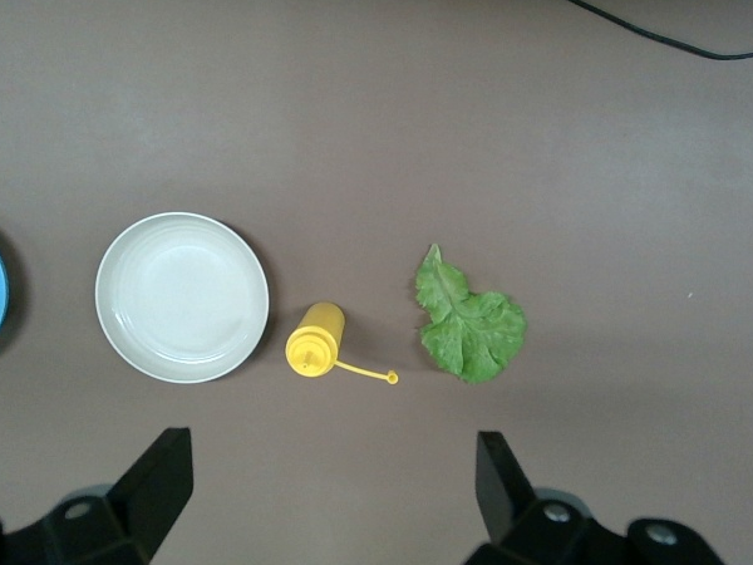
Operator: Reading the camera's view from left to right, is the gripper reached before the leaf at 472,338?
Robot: yes
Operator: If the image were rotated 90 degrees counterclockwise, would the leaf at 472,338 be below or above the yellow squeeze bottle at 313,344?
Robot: above
